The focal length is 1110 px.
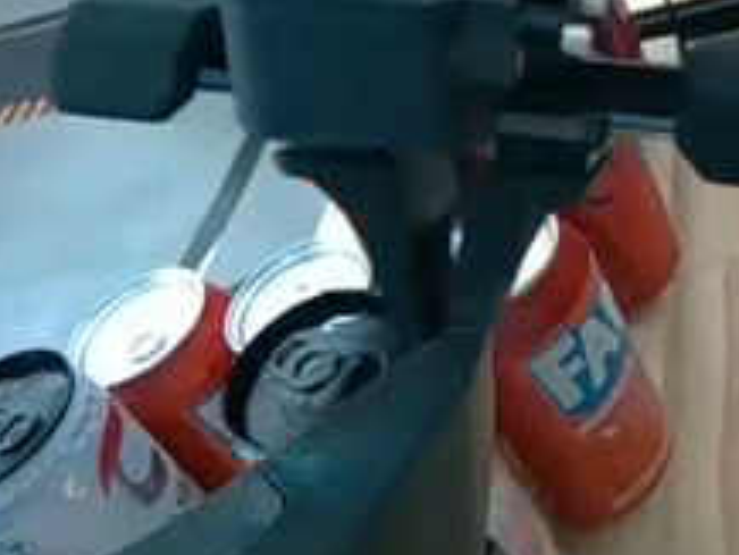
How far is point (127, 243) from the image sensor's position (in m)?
2.510

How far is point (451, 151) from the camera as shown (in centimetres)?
19.7

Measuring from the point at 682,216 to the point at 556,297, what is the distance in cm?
25.1

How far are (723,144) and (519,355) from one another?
136mm

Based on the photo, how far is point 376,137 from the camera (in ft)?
0.656

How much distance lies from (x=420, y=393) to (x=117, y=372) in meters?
0.329

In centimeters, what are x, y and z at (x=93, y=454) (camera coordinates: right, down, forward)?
(-7.8, 5.1, 35.1)

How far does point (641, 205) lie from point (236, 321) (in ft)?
0.557

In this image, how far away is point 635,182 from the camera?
0.439 metres

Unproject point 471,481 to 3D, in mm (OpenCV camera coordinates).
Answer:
(9, 17, 95)

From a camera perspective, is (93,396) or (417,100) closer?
(417,100)

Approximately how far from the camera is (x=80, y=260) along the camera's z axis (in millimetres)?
2549

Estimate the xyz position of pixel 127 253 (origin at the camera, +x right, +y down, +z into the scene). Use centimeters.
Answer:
(-49.5, -5.6, 248.7)

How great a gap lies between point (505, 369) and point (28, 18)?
3.674m

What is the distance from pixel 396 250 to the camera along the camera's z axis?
10.63 inches

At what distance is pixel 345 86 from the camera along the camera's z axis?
0.642 feet

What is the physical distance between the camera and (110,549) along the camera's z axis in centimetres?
35.9

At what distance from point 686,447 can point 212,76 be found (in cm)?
29.0

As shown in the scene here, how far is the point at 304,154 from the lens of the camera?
254 millimetres
